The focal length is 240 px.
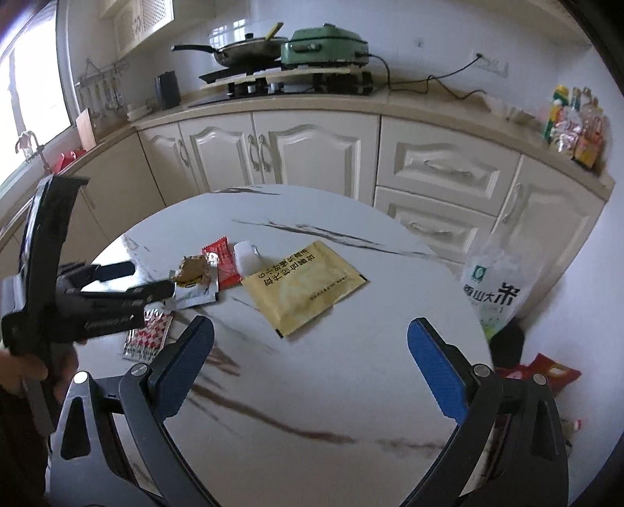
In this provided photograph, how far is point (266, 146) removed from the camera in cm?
74.6

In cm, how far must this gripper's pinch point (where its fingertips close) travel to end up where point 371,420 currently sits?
10.5

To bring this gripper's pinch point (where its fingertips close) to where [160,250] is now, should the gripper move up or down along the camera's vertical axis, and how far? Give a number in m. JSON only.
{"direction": "up", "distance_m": 0.034}

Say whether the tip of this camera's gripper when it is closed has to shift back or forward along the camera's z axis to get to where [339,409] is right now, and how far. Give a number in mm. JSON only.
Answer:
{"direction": "forward", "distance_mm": 25}

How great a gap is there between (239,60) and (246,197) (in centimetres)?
74.3

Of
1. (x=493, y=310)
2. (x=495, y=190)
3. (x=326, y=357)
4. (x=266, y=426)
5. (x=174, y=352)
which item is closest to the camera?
(x=174, y=352)

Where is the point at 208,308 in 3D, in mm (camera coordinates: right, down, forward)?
(-103, 60, 227)

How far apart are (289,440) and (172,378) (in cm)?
12.5

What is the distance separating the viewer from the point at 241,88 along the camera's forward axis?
0.84m

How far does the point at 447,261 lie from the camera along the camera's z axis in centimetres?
75.4

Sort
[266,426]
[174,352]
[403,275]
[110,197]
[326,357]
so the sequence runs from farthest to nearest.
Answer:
[110,197]
[403,275]
[326,357]
[266,426]
[174,352]

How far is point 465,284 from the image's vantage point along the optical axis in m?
0.67

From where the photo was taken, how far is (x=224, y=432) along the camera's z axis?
141mm

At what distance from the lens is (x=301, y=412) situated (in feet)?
0.51

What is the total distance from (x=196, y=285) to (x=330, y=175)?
1.940 feet

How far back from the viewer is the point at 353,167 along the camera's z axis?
678 millimetres

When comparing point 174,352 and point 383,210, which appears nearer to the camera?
point 174,352

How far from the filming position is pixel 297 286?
232 millimetres

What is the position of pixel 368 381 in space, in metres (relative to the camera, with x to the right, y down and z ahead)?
(0.047, 0.106, 0.169)

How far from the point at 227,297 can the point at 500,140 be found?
2.237 ft

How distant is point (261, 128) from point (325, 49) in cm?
33.3

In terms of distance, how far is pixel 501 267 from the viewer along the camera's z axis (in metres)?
0.57

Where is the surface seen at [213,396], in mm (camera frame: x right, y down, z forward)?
(-80, 123, 162)

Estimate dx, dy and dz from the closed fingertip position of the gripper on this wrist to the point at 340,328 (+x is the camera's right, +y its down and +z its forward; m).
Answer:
(0.026, 0.034, 0.076)

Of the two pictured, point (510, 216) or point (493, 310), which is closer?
point (510, 216)

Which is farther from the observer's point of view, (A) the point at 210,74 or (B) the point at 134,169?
(B) the point at 134,169

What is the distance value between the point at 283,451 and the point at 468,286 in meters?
0.76
